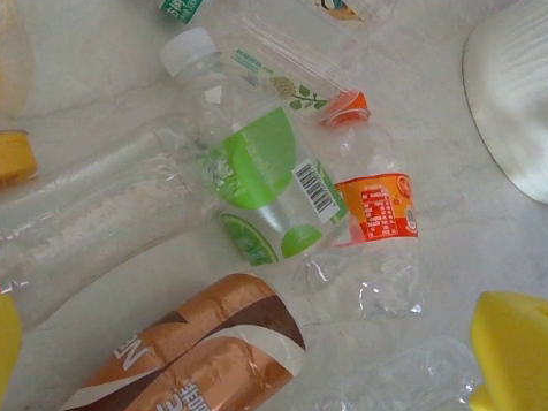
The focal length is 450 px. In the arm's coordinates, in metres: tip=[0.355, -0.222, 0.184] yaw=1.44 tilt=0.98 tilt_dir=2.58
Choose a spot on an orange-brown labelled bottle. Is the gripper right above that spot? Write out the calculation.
Orange-brown labelled bottle: pixel (210, 363)
Where the gripper would land: (68, 327)
Gap right in the picture ≈ 0.047 m
Gap up in the picture ≈ -0.014 m
Picture right, in the arm's axes = (cos(yaw), sin(yaw)) = (cos(1.44), sin(1.44)) = (0.130, 0.991)
Picture up, in the arm's axes = (-sin(yaw), cos(yaw)) = (-0.991, 0.130)
Move = gap right · picture right + gap up · picture up = 0.047 · (0.130, 0.991) + (-0.014) · (-0.991, 0.130) = (0.020, 0.045) m
Goal = tip + move = (0.355, -0.222) + (0.020, 0.045) = (0.375, -0.177) m
Length of the move = √(0.020² + 0.045²) = 0.049 m
Lined up (within 0.02 m)? 0.049 ≥ 0.02, so no
